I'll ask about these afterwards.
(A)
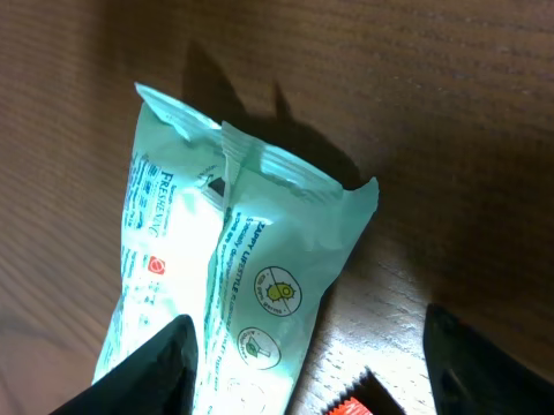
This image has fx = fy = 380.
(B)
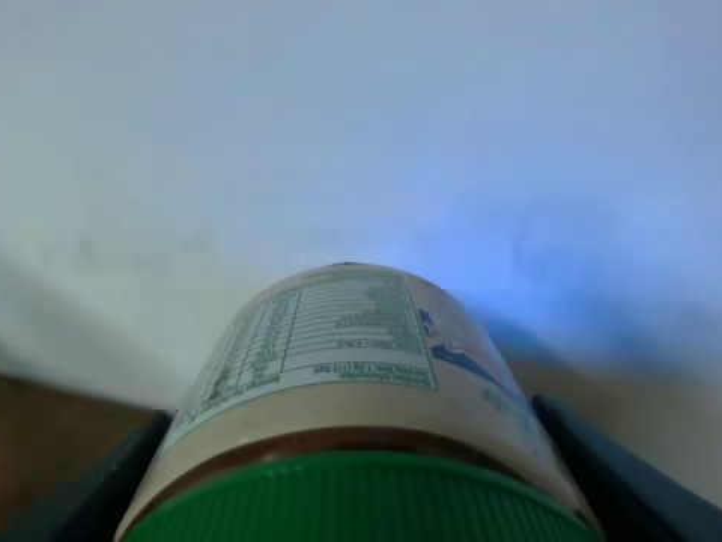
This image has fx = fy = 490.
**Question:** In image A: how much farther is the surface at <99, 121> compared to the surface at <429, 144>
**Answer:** Along the viewing axis, the surface at <99, 121> lies beyond the surface at <429, 144> by 62mm.

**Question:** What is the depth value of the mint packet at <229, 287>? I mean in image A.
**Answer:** Seen from the camera, the mint packet at <229, 287> lies at a depth of 97mm.

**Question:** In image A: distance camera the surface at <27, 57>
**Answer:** From the look of it, the surface at <27, 57> is 178mm from the camera.

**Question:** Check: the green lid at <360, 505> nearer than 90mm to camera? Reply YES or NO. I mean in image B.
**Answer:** YES

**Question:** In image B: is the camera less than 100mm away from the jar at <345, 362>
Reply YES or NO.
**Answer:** YES

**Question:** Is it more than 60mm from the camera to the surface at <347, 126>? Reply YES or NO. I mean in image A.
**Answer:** YES

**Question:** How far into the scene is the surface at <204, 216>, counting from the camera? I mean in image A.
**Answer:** Looking through the camera, the surface at <204, 216> is about 99mm away.

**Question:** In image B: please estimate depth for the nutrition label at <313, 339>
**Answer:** The distance from the camera to the nutrition label at <313, 339> is 75mm.

